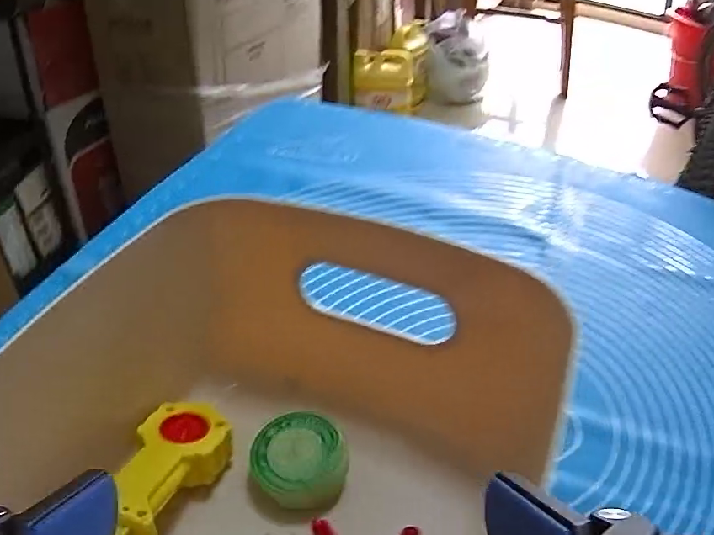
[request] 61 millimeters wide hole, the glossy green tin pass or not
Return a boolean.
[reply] True
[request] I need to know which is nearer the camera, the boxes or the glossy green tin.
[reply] glossy green tin
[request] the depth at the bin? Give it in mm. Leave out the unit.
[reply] 322
